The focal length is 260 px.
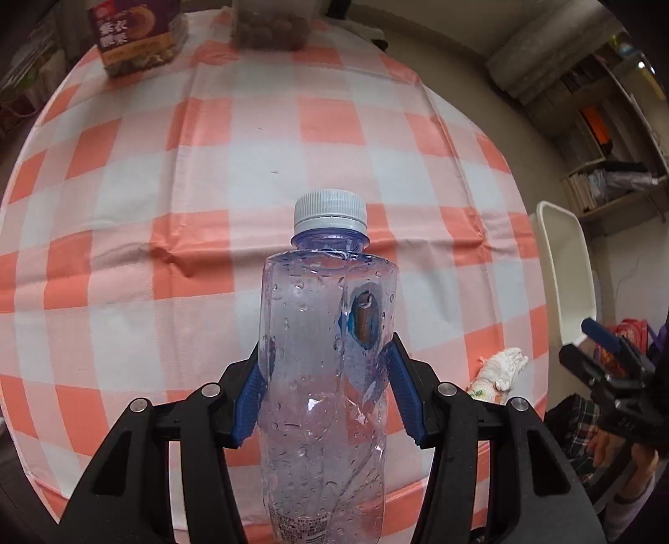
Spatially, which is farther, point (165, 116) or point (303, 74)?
point (303, 74)

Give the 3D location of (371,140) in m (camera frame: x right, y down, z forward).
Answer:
(0.038, -0.121, 0.203)

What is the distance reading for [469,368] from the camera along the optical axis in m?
0.185

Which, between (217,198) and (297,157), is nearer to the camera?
(217,198)

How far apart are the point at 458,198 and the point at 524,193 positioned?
2.645 feet

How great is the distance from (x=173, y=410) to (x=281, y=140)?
0.190m

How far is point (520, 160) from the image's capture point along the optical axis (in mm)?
761

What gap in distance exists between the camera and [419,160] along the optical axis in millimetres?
213

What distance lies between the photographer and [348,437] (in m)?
0.088

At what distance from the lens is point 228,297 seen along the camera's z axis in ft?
0.493

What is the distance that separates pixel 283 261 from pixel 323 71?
0.235m

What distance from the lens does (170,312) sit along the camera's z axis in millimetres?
137

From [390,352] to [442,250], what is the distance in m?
0.125

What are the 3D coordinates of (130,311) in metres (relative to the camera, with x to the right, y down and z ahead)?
(-0.128, 0.022, 0.129)

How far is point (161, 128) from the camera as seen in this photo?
0.506 ft

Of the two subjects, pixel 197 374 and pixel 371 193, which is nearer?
pixel 197 374

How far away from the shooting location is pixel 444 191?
0.213 metres
